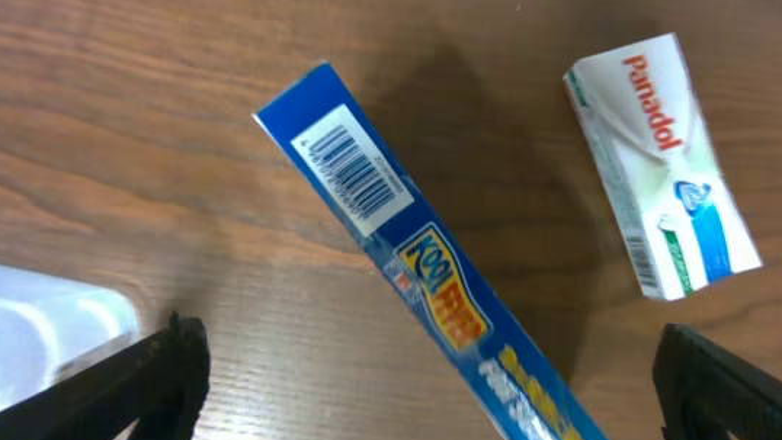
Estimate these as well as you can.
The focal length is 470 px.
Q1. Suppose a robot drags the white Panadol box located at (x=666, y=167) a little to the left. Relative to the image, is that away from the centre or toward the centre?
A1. Toward the centre

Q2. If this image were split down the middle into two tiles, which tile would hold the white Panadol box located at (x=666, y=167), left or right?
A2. Right

